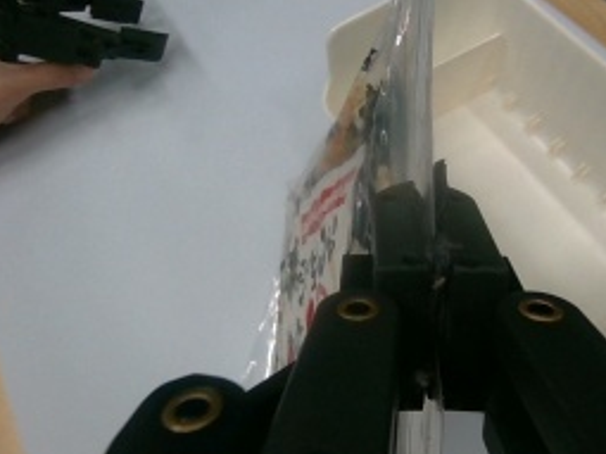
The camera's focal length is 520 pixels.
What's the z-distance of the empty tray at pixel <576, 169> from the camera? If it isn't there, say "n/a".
Roughly 33.6 cm from the viewpoint.
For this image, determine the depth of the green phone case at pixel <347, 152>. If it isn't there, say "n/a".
n/a
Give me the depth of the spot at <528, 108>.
35.3 cm, roughly.
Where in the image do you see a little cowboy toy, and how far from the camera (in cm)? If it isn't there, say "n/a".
n/a
